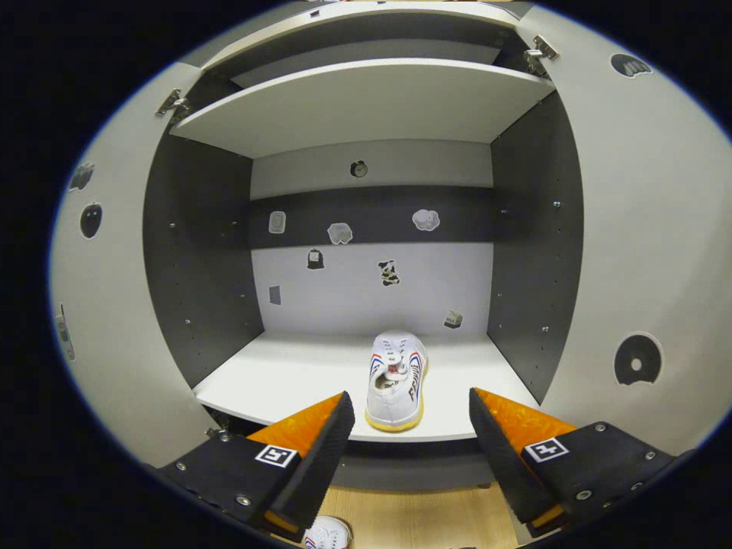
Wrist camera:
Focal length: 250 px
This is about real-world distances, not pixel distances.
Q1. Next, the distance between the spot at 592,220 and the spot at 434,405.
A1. 29.8 cm.

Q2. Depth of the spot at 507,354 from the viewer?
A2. 33.7 cm.

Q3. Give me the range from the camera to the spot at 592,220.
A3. 12.0 cm.

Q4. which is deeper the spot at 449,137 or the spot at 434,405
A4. The spot at 449,137.

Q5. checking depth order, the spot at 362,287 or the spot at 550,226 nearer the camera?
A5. The spot at 550,226.

